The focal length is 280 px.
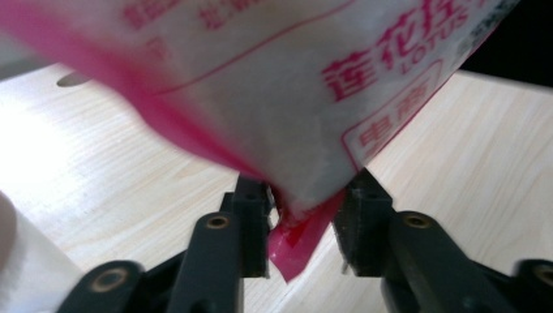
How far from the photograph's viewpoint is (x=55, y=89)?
1.045 ft

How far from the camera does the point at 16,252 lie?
0.160m

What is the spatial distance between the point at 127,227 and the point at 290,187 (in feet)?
0.433

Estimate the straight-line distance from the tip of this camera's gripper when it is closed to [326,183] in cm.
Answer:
3.3

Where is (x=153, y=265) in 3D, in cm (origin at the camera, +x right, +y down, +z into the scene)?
(-6.3, 5.6, 14.4)

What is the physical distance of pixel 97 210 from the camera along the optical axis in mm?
180

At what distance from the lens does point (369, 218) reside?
0.074 m

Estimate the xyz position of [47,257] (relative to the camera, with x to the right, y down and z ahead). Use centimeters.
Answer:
(-12.8, 5.6, 15.7)

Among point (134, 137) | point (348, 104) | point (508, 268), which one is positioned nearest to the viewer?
point (348, 104)

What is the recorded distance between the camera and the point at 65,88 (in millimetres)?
319

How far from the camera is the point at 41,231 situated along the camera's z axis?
0.170 m

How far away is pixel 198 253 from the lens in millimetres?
60

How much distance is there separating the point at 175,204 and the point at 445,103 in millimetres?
237

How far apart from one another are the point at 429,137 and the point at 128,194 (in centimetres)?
22.1

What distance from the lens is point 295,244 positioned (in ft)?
0.309

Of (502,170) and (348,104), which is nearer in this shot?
(348,104)

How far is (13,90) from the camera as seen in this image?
1.063 ft

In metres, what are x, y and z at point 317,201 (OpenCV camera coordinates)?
(0.012, 0.014, 0.086)

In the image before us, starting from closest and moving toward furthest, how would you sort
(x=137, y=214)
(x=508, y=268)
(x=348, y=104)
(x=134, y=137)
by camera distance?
(x=348, y=104)
(x=508, y=268)
(x=137, y=214)
(x=134, y=137)

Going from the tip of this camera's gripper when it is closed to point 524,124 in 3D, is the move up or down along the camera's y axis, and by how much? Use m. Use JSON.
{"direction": "up", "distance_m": 0.032}

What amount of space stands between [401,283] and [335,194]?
0.029 m

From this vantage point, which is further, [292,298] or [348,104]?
[292,298]

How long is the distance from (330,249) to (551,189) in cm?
14.3

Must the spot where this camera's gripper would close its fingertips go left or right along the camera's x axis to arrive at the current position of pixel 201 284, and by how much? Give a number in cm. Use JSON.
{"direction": "left", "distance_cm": 2.3}

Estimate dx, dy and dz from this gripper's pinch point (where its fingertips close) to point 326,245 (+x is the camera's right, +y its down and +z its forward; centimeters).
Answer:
(1.7, 4.0, 3.8)

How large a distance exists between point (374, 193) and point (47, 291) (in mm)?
167

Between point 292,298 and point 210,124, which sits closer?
point 210,124
